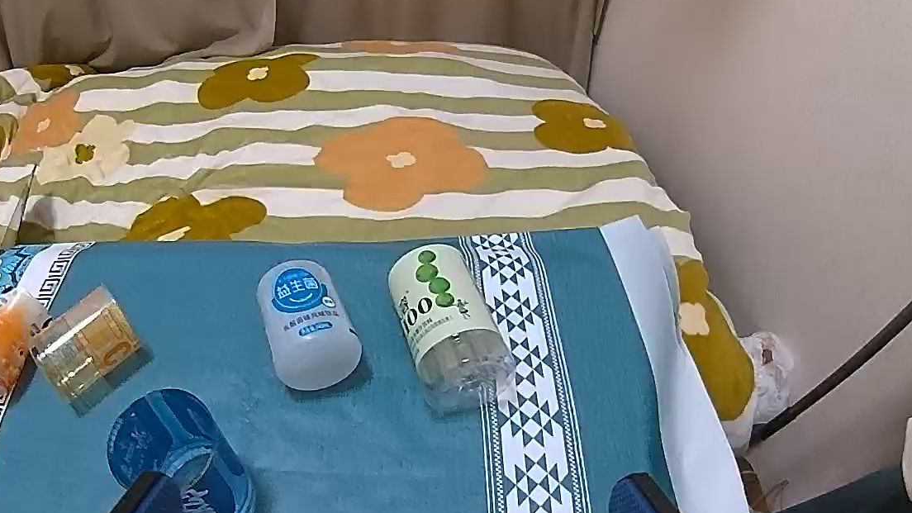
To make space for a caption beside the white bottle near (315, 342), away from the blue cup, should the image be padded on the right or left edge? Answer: Right
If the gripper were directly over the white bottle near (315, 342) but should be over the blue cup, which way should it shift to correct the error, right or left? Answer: Left
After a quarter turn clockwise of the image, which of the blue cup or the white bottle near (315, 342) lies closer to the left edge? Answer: The blue cup
